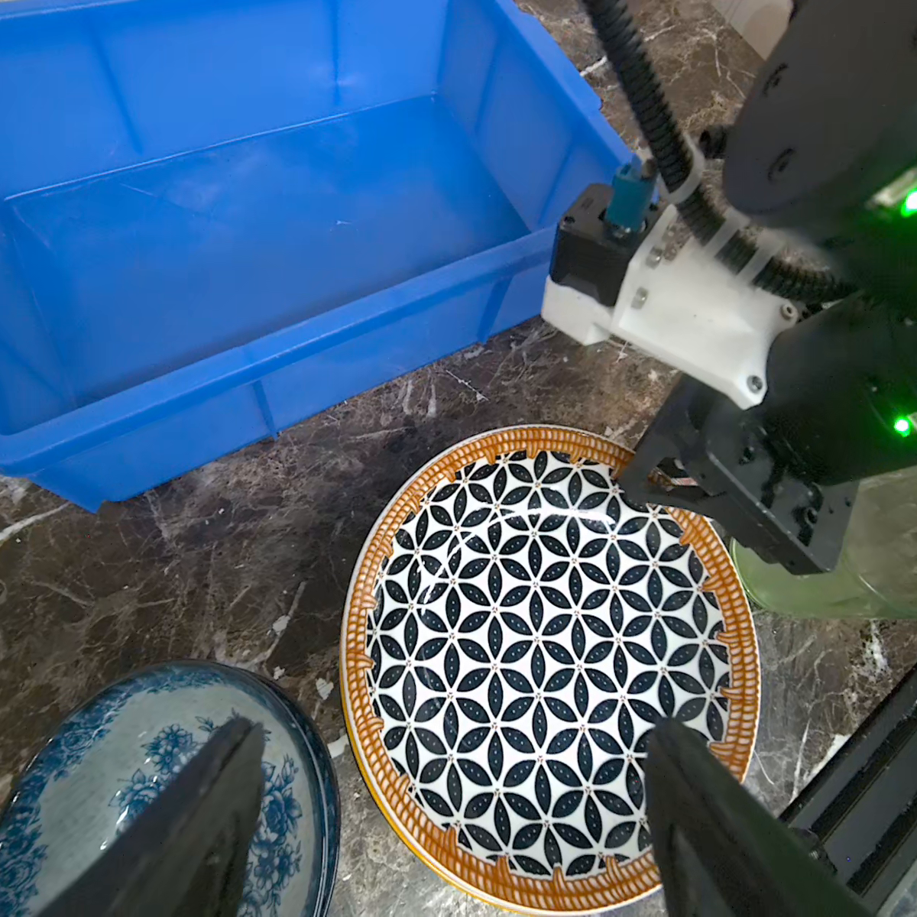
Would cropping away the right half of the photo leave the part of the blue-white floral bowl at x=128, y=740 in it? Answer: Yes
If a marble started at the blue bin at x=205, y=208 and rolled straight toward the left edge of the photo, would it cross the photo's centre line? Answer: No
